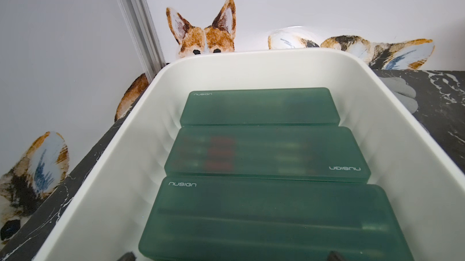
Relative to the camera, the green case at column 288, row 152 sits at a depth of 0.196 m.
